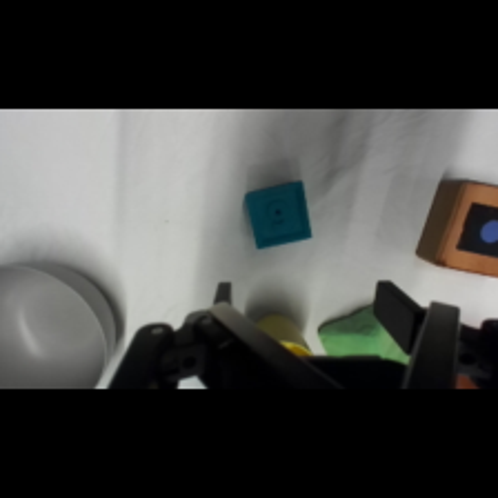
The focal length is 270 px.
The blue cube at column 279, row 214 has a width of 5 cm.
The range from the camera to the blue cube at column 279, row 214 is 26 cm.
